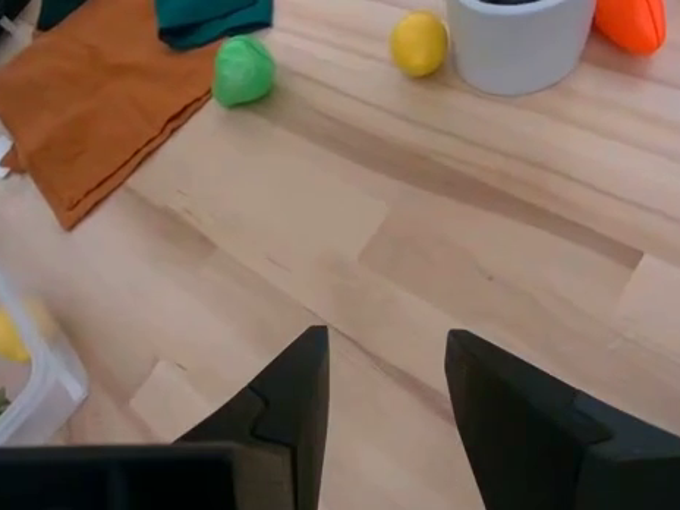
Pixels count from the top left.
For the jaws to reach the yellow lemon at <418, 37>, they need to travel 4.9 cm to the right, 9.2 cm up and 28.3 cm forward.
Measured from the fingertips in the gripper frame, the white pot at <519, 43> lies 10.7 cm to the right, 8.4 cm up and 23.6 cm forward.
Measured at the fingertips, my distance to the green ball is 33.9 cm.
